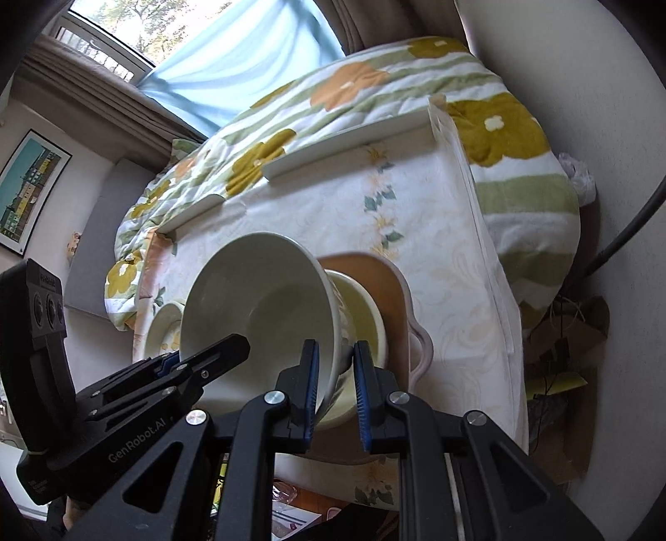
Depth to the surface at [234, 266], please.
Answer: Around 15.1 cm.
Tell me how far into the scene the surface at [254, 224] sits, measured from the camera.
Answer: It's roughly 34.1 cm from the lens.
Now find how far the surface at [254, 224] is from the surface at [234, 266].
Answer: About 20.9 cm.
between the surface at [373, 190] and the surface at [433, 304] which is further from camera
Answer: My answer is the surface at [373, 190].
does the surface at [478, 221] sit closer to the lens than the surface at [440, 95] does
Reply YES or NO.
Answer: YES
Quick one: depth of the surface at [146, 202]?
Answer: The surface at [146, 202] sits about 114.8 cm away.
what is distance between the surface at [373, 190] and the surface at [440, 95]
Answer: roughly 13.0 cm
